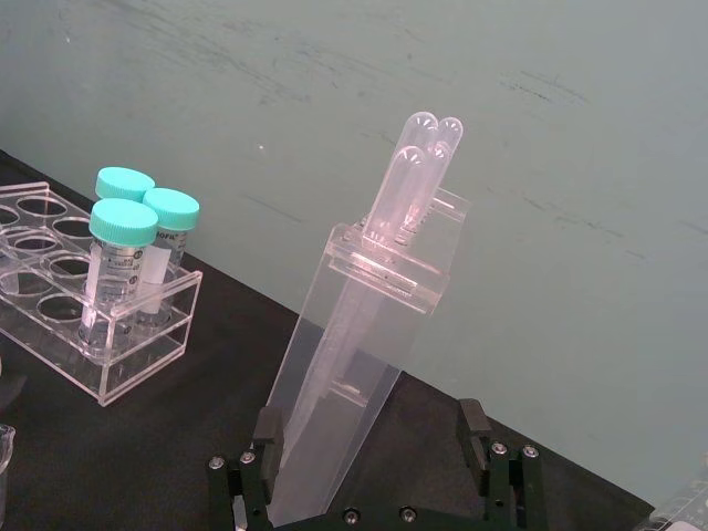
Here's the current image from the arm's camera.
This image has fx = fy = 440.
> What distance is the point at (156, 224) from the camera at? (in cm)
25.0 cm
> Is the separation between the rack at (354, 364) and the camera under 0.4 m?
yep
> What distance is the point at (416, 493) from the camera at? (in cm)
30.1 cm
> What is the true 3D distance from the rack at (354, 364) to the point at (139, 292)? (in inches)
6.7 in
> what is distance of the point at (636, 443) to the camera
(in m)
0.645 m
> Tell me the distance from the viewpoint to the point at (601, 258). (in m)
0.572 m
